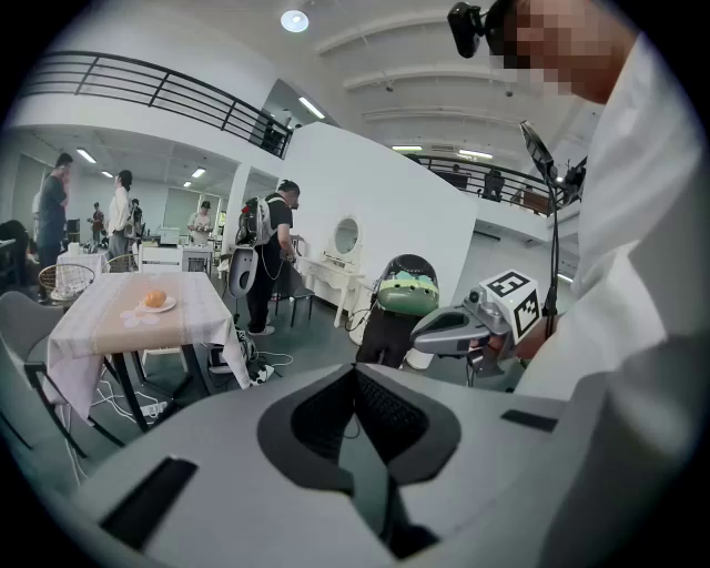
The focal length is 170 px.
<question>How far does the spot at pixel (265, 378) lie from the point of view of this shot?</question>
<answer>1.10 metres from the camera.</answer>
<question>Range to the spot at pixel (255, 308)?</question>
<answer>Maybe 1.49 metres.</answer>
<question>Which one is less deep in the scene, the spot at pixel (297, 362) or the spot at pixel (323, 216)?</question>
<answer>The spot at pixel (297, 362), it seems.</answer>
